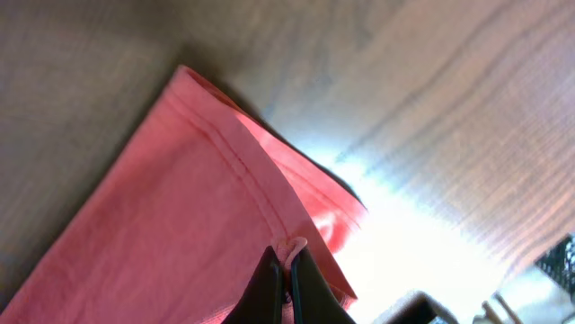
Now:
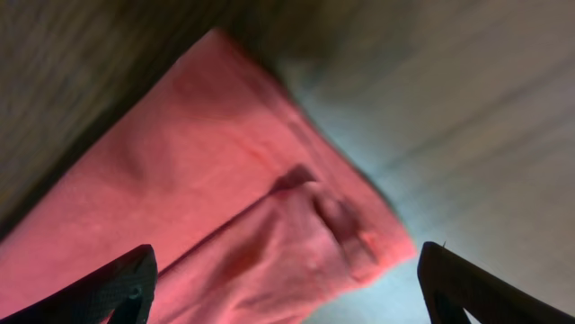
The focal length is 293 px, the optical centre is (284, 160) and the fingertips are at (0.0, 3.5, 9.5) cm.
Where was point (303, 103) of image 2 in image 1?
[269, 122]
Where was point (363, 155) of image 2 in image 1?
[320, 151]
